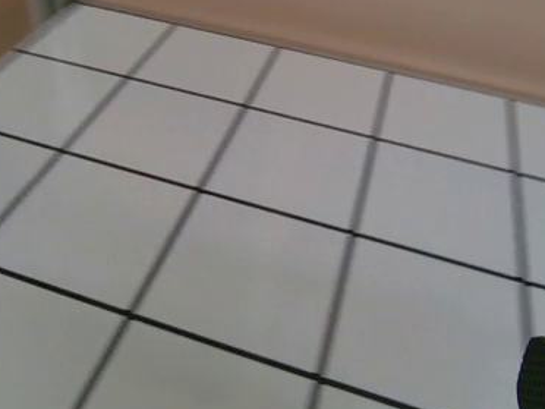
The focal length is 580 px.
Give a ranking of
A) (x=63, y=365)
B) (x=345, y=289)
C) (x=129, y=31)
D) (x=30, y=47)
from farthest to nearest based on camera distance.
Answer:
1. (x=129, y=31)
2. (x=30, y=47)
3. (x=345, y=289)
4. (x=63, y=365)

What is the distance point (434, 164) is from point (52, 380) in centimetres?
28.3

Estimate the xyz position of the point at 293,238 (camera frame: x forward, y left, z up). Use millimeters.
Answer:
(352, -12, -20)

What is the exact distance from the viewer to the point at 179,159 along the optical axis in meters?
0.39

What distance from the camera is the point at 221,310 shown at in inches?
12.17

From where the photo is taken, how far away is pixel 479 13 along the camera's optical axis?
18.90 inches

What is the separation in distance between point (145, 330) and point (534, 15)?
392mm

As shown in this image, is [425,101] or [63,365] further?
[425,101]

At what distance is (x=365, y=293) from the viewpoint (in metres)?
0.33

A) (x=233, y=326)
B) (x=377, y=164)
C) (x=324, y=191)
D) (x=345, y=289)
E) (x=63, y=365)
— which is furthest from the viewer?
(x=377, y=164)

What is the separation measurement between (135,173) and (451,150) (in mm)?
228

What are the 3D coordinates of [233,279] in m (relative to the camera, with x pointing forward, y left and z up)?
(0.324, 0.022, -0.041)

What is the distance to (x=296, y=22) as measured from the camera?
0.53 m

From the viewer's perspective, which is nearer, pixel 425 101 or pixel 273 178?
pixel 273 178

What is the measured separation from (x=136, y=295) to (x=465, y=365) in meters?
0.17

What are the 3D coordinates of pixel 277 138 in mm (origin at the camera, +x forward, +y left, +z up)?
(418, -3, 48)

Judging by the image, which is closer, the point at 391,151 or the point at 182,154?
the point at 182,154

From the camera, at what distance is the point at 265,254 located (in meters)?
0.34

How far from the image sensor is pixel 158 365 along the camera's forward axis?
28.2 centimetres

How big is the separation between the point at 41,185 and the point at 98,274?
3.30 inches

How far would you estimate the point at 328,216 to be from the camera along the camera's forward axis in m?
0.37

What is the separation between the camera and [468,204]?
38.9 cm

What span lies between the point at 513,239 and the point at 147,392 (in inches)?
9.36
